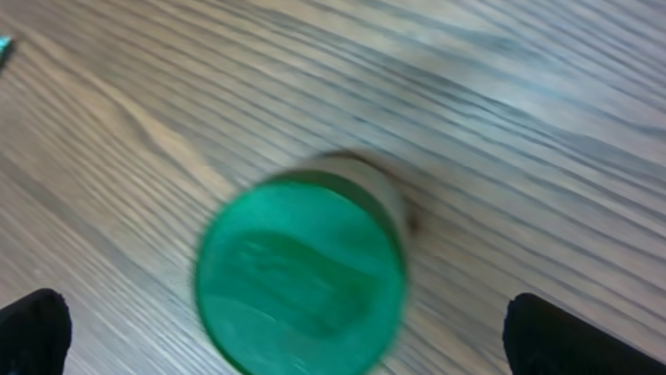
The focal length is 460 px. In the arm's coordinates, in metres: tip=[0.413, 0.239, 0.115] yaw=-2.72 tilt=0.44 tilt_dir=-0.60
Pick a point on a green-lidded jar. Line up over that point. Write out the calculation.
Green-lidded jar: at (301, 273)
Spot straight below the gripper: (320, 261)
Offset right in the image ≈ -0.006 m
Offset up in the image ≈ -0.004 m
Image right, in the arm's axes = (cos(yaw), sin(yaw)) = (cos(-2.72), sin(-2.72)) = (-0.912, -0.409)
Image up, in the arm's axes = (-sin(yaw), cos(yaw)) = (0.409, -0.912)
Move = offset right × image right + offset up × image up = -0.006 × (-0.912, -0.409) + (-0.004) × (0.409, -0.912) = (0.004, 0.006) m
Goal = tip + move = (0.413, 0.239) + (0.004, 0.006) = (0.417, 0.245) m
Distance to move = √(0.004² + 0.006²) = 0.007 m
Lined up before the move (within 0.02 m)? 0.007 < 0.02, so yes
